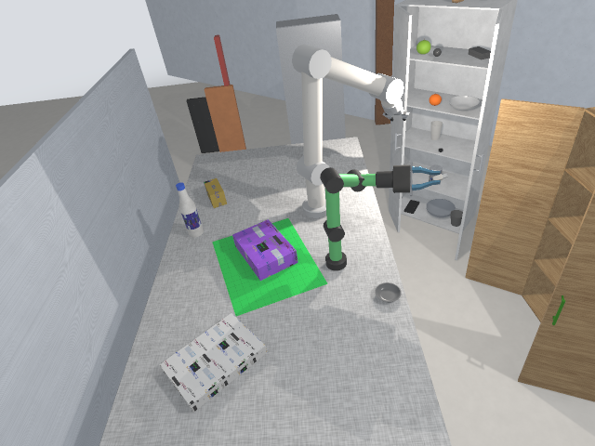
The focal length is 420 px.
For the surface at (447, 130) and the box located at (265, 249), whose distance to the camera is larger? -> the surface at (447, 130)
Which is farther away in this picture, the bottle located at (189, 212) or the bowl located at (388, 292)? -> the bottle
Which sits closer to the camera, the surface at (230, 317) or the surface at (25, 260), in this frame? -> the surface at (25, 260)
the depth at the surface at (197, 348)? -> about 3.9 feet
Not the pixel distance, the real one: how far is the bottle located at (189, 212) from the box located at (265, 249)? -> about 1.1 feet
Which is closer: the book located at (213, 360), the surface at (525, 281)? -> the book located at (213, 360)
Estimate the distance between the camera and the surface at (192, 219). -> about 5.3 feet
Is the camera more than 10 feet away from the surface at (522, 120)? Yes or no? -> no
